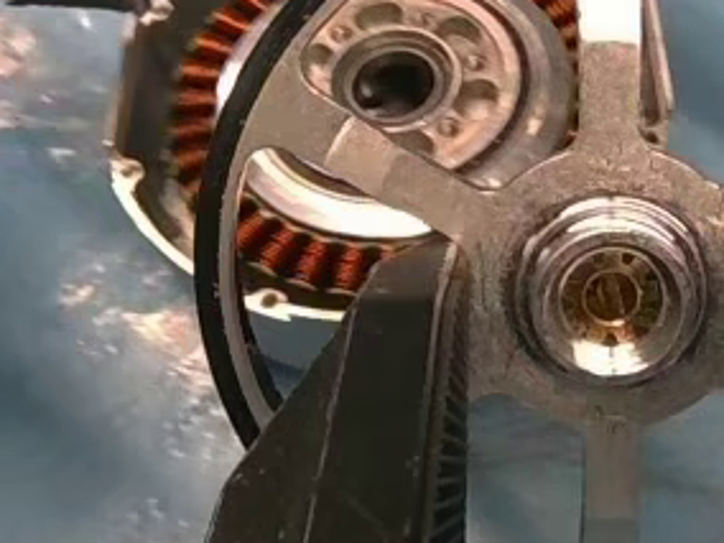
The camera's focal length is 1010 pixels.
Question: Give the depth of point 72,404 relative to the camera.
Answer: 18.9 centimeters

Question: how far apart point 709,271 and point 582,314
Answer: 1.3 centimeters

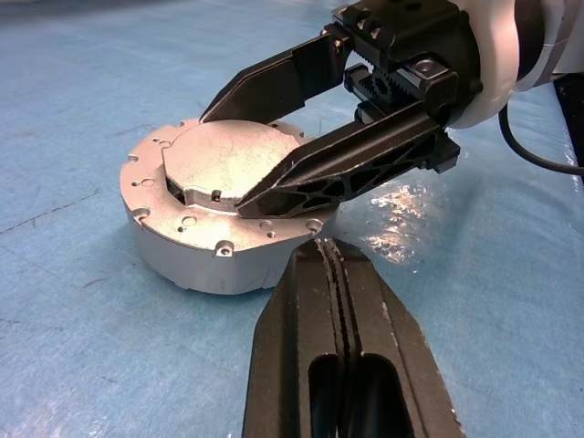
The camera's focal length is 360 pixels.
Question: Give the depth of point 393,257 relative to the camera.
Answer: 17.2 centimeters

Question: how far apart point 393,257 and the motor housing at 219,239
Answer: 8.9 centimeters

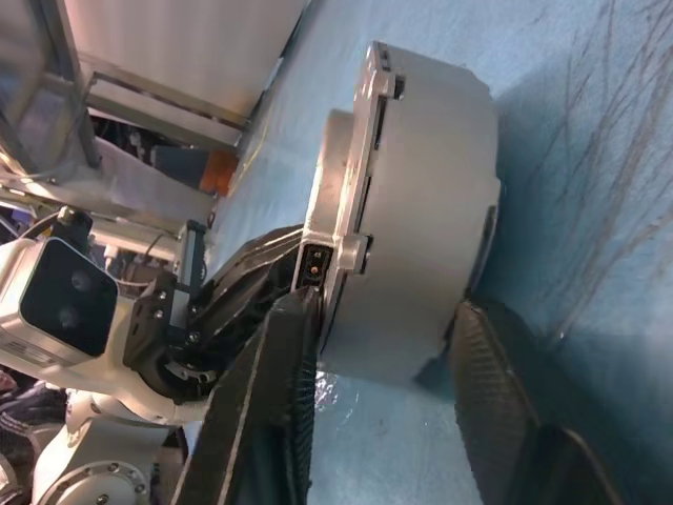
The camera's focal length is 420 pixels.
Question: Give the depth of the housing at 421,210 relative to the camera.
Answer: 8.5 centimeters

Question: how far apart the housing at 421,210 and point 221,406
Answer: 5.3 centimeters

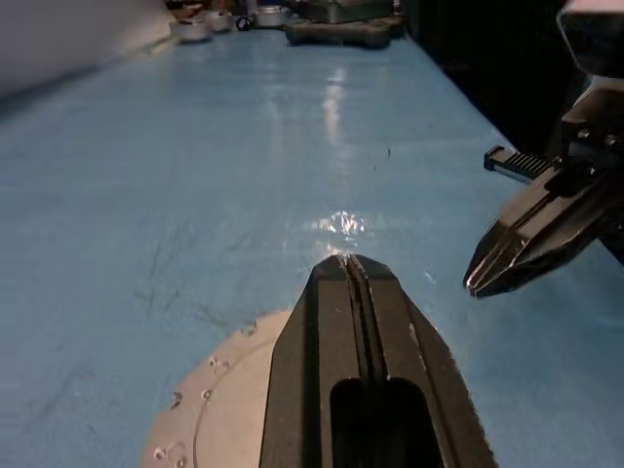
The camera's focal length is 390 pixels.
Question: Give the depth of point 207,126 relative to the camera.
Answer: 43.0 centimeters

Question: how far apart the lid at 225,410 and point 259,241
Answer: 13.3 centimeters

